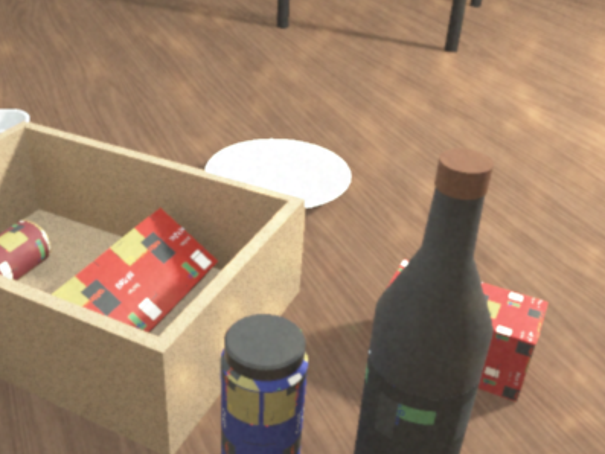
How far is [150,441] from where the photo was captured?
0.577 m

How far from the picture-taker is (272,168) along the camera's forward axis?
1.010 m

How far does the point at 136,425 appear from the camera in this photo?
57.5 cm

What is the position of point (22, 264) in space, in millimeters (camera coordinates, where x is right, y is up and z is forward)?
(-304, -40, 733)

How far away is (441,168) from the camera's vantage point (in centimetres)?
39.9

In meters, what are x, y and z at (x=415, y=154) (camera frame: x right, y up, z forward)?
(0.171, 0.111, 1.080)

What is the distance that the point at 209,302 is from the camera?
564 millimetres

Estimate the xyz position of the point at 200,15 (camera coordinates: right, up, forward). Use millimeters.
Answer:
(-243, 501, 1642)

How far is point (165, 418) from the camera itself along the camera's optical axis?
0.551 meters

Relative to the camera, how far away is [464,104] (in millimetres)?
1257

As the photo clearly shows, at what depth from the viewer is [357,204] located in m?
0.944

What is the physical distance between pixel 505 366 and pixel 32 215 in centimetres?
59.3

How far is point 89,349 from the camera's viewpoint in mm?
551
